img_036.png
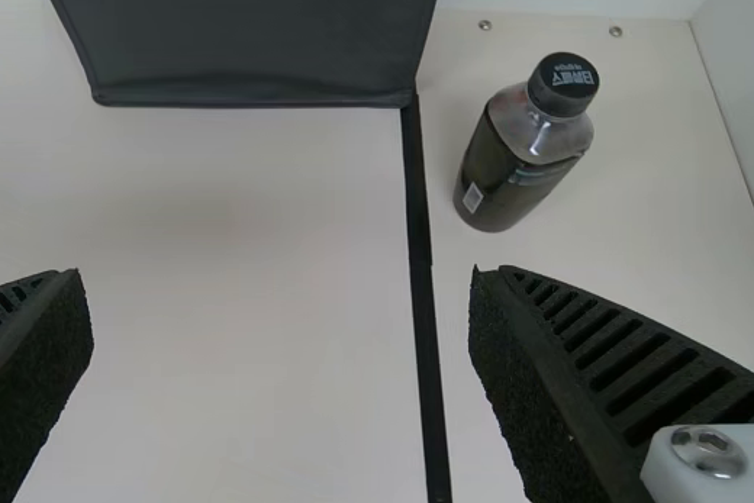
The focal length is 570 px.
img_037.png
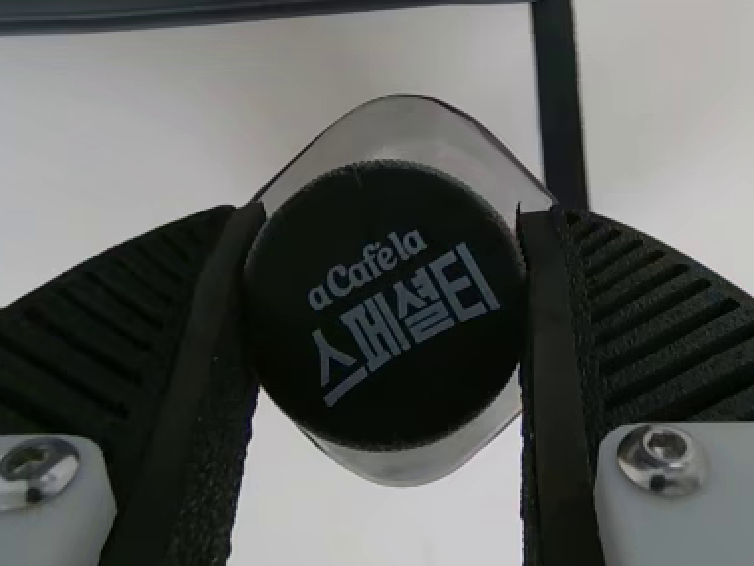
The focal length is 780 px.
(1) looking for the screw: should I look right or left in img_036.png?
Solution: right
